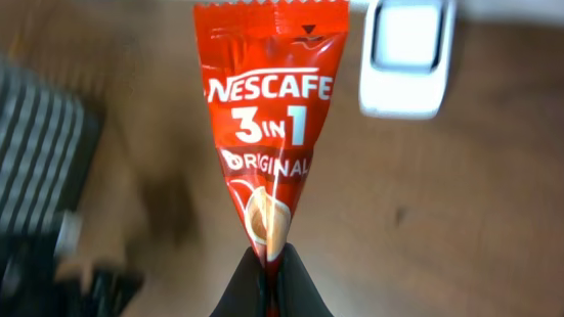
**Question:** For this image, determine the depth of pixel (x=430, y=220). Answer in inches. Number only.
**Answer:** 15.2

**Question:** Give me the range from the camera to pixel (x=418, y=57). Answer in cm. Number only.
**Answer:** 35.5

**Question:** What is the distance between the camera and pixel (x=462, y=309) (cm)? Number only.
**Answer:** 36.2

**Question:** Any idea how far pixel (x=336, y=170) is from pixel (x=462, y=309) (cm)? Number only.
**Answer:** 20.1

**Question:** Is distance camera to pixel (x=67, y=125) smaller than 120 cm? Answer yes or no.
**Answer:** yes

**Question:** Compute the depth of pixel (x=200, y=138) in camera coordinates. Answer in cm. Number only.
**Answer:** 50.1

